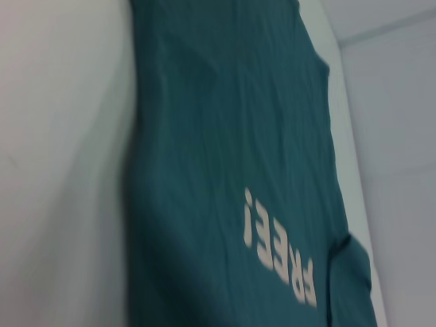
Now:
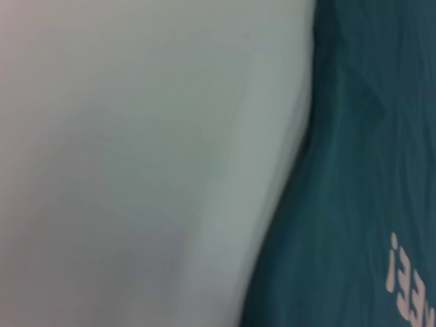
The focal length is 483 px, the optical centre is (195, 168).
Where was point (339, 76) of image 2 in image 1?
[161, 42]
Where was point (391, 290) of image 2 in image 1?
[248, 241]
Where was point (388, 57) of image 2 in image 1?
[220, 21]
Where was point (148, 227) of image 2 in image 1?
out of view
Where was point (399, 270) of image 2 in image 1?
[257, 221]
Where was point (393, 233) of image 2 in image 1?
[246, 188]
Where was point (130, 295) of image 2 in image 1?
out of view
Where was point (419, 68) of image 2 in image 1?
[257, 29]
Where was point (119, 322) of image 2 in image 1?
out of view
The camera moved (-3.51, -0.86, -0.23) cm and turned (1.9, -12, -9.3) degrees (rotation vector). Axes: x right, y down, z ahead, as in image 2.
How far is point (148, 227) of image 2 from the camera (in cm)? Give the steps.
Same point in image 1: out of view, so can't triangulate
Depth ≈ 16.2 cm
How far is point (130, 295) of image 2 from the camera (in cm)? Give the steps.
Same point in image 1: out of view, so can't triangulate
Depth ≈ 15.2 cm
